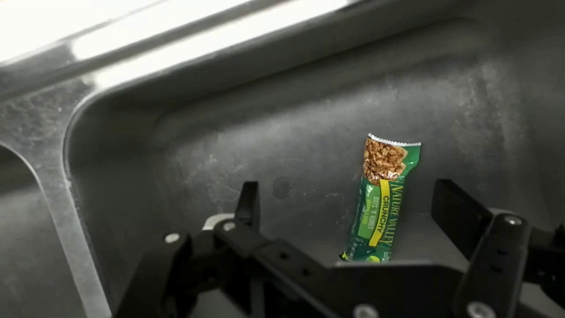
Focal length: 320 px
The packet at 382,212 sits 0.303 m from the camera.
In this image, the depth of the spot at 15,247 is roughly 0.411 m.
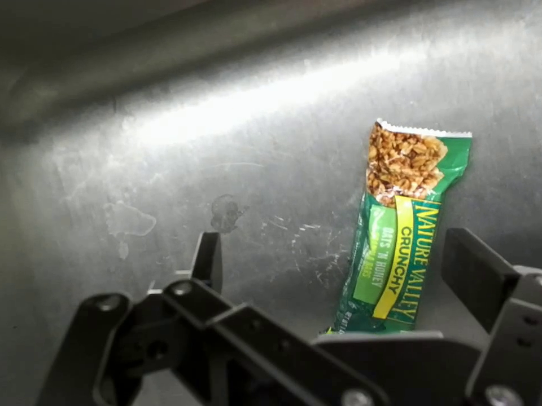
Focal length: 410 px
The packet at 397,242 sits 0.217 m from the camera.
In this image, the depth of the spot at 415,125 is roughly 0.233 m.
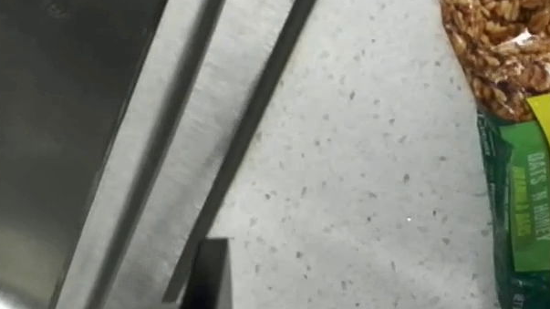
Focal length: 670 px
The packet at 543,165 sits 0.207 m from the camera.
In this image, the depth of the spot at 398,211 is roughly 0.252 m.
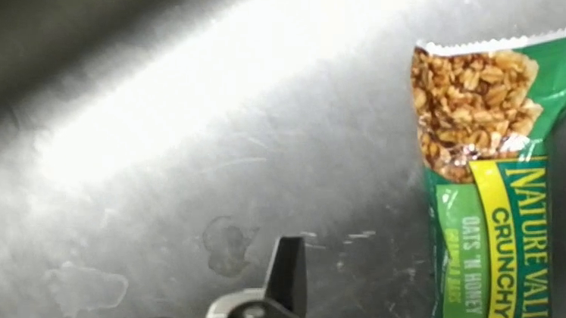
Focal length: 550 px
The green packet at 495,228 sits 0.164 m from the camera.
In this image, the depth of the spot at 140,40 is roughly 0.215 m.
